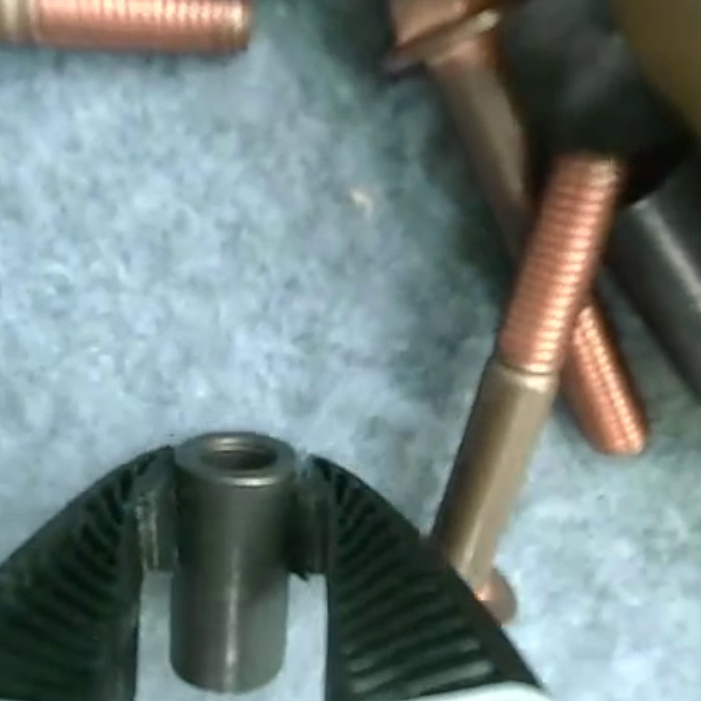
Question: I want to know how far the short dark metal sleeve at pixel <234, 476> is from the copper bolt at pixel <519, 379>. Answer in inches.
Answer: 1.6 inches.

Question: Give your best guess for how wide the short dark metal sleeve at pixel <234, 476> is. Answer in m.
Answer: 0.016 meters.

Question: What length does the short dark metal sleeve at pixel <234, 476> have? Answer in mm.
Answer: 36 millimeters.

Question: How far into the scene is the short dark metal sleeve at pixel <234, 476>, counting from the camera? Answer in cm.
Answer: 10.3 centimeters.

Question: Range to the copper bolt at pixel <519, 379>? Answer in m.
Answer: 0.103 meters.

